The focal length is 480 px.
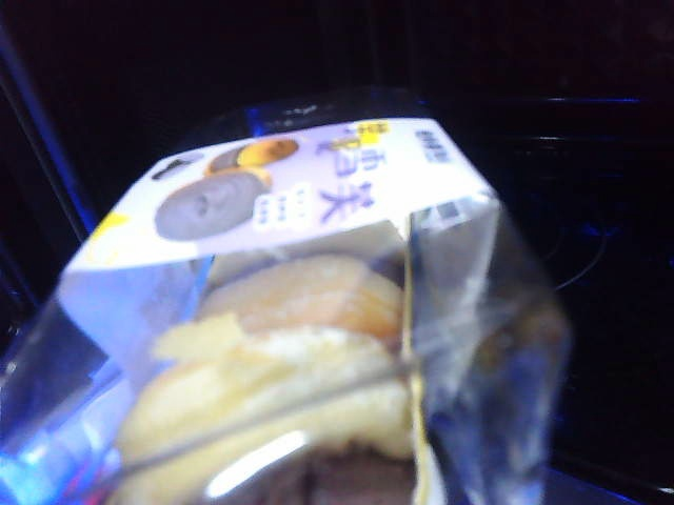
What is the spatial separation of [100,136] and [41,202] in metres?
0.04

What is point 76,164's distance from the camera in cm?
23.7

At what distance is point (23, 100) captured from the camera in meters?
0.22

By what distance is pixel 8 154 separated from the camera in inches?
8.61

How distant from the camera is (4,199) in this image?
0.23 metres

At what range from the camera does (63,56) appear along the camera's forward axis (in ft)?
0.72

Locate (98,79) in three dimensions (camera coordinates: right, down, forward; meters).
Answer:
(-0.117, -0.082, 0.230)

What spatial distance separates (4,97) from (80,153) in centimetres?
3.8

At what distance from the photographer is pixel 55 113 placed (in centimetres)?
22.5

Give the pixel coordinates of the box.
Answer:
(305, 317)

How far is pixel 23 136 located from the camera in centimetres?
22.0

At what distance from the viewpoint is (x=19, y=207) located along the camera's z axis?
0.751 feet

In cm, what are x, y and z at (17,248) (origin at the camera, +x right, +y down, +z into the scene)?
(-15.9, -0.1, 23.4)
